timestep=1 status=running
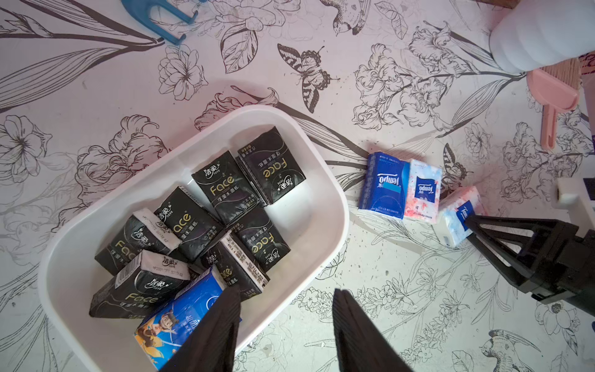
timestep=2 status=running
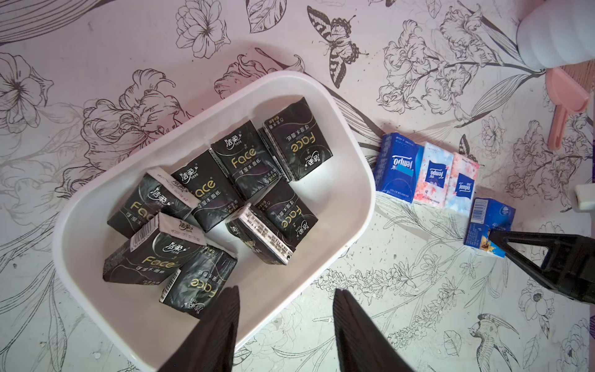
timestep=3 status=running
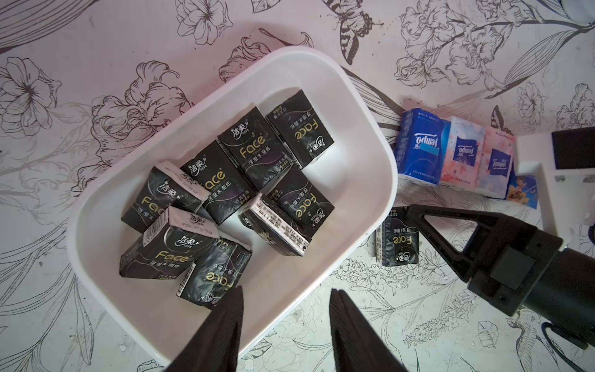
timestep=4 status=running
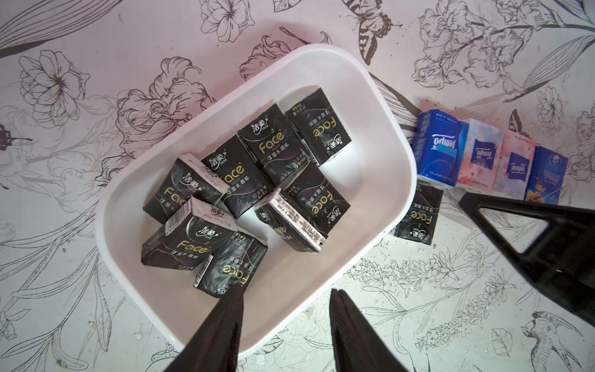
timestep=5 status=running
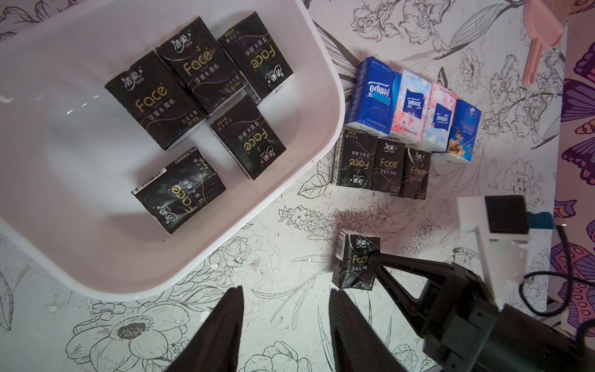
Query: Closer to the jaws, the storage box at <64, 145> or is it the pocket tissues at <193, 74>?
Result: Closest is the pocket tissues.
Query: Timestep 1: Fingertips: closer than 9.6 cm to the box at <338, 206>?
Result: No
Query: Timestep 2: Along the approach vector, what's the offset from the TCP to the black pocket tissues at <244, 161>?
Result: Approximately 13.2 cm.
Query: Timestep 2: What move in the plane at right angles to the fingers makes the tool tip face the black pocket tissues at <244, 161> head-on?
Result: Jog 4.3 cm to the left and 1.2 cm up.
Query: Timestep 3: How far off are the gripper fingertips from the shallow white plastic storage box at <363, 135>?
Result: roughly 15.3 cm
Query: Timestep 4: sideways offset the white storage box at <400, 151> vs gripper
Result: Looks like 10.2 cm to the right.
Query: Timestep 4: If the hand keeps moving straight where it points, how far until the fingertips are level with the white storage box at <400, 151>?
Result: 11.8 cm.
